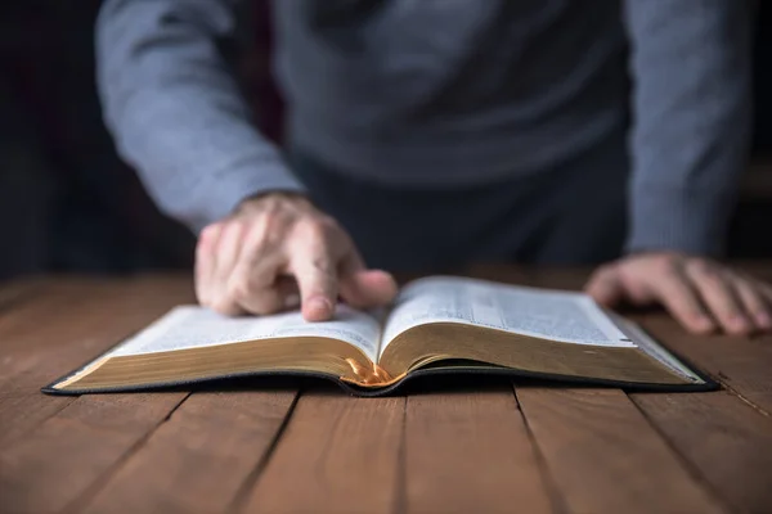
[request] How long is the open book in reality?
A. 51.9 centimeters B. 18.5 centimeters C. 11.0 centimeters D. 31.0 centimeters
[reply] D.
